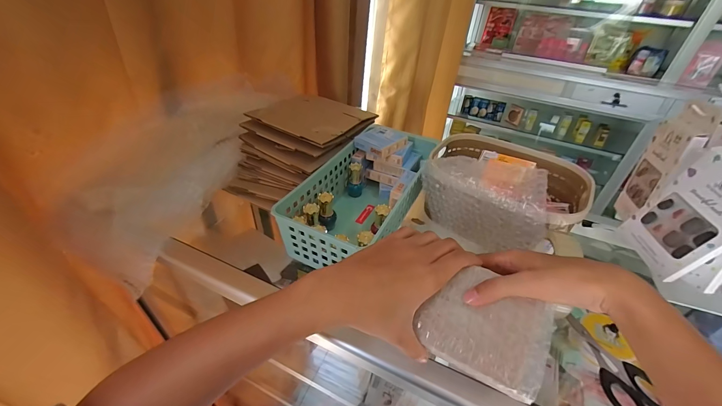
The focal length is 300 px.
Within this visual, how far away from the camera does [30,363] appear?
0.435 metres

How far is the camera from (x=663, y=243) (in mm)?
308

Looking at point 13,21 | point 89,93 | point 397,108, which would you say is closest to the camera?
point 13,21

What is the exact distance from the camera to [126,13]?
1.486 feet

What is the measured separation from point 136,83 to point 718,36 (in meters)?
2.097

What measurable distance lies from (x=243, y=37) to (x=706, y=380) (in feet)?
2.526

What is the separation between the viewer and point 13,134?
0.402 meters

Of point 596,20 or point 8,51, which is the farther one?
point 596,20

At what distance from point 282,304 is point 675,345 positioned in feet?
0.891

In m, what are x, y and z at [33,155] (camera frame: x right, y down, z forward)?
(-0.464, -0.067, 0.432)

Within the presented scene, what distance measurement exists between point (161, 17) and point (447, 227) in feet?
1.877

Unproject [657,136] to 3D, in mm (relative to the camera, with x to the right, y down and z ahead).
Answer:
(334, -75, 343)

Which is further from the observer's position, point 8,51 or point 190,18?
point 190,18

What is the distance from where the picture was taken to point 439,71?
133.0 centimetres

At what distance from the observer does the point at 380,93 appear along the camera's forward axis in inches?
42.70

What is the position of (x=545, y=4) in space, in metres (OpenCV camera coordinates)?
(0.934, -1.003, 1.539)

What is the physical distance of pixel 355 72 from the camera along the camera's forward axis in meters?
0.819

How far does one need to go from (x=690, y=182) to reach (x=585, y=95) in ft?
4.571

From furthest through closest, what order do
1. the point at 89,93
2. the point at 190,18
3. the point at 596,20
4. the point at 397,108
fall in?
the point at 596,20, the point at 397,108, the point at 190,18, the point at 89,93

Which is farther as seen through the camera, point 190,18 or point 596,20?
point 596,20

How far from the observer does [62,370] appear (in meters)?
0.490

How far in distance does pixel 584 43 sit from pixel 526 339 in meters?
1.849

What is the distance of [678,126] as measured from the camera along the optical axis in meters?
0.316
